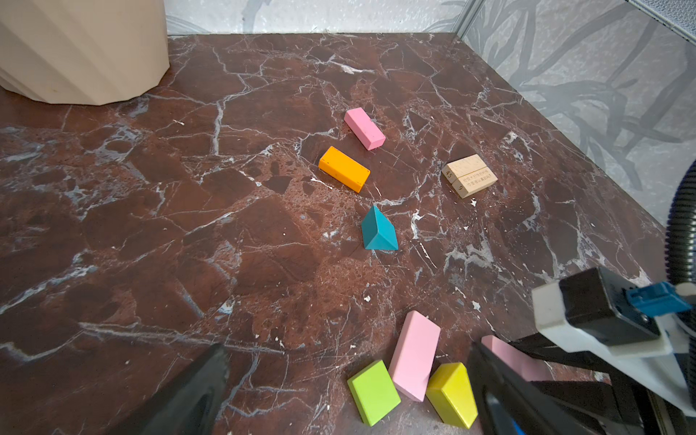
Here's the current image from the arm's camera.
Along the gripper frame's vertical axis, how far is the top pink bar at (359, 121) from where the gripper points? Shift 4.6 centimeters up.
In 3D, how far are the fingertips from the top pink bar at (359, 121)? Something like 30.2 centimeters.
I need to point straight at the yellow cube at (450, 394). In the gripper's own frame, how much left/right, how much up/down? It's 8.2 centimeters to the right and 11.3 centimeters down.
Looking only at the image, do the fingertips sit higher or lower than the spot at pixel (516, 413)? The fingertips are higher in the image.
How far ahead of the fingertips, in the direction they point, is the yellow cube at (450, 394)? 4.8 centimeters ahead.
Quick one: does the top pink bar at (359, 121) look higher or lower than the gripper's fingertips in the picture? The top pink bar at (359, 121) is higher in the picture.
